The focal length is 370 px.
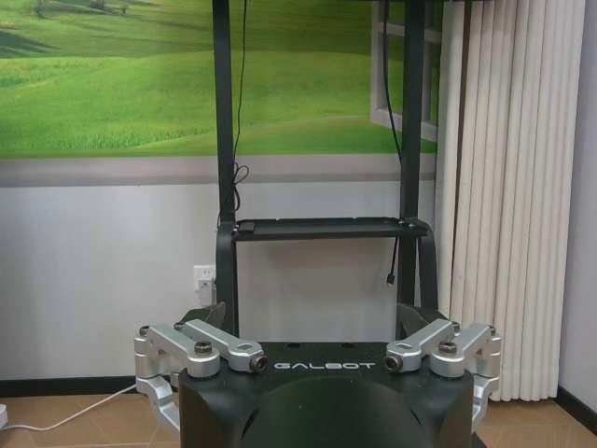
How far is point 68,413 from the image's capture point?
1111mm

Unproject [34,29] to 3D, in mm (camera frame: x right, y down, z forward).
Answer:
(-736, -565, 1035)

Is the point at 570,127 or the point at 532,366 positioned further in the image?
the point at 532,366

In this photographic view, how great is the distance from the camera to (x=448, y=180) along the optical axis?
1025 mm

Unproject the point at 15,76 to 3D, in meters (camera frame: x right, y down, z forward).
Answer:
(-0.805, -0.439, 1.052)

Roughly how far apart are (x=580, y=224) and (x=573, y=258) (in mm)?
104

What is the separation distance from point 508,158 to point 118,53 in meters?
1.156

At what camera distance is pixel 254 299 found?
1.193 meters

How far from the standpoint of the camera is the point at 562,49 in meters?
0.967

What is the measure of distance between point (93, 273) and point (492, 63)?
51.94 inches

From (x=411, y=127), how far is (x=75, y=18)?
39.55 inches

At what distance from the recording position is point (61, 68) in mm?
1054

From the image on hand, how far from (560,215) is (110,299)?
1.388 meters

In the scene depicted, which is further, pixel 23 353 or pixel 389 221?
pixel 23 353

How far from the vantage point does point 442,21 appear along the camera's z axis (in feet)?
3.368

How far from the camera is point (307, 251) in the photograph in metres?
1.176

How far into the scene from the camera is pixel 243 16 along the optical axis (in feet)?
3.457

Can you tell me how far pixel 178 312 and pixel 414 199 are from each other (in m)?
0.818

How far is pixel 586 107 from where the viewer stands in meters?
1.012

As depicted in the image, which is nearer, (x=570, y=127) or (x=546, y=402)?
(x=570, y=127)

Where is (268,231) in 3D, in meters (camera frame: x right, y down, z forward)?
(-0.062, 0.009, 0.898)
